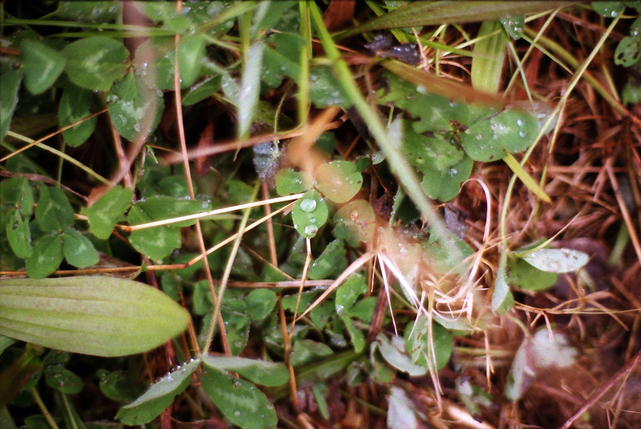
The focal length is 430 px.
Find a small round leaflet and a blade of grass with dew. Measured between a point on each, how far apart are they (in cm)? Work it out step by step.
Small round leaflet: pixel (309, 213), depth ≈ 9.9 cm
Blade of grass with dew: pixel (383, 137), depth ≈ 8.4 cm
Offset in the image plane ≈ 2.1 cm
Depth offset = 9.9 - 8.4 = 1.5 cm
Total distance = √(offset in the image plane² + depth offset²) = √(2.1² + 1.5²) = 2.6 cm
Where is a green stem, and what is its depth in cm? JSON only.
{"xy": [550, 118], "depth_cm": 11.2}
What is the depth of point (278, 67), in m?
0.092
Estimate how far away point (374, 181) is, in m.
0.112
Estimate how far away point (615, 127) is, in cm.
12.5
